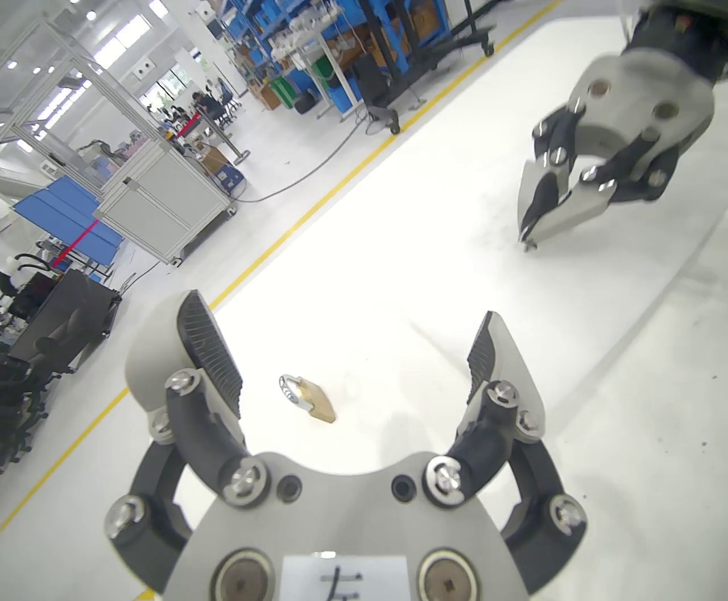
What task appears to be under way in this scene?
A robot gripper appears to be reaching for a small object on a white surface.
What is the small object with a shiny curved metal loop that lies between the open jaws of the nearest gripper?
A padlock
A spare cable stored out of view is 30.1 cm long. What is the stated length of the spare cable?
The spare cable is stated to be 30.1 cm long.
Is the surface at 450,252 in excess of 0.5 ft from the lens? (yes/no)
yes
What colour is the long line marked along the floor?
The line along the floor is yellow.
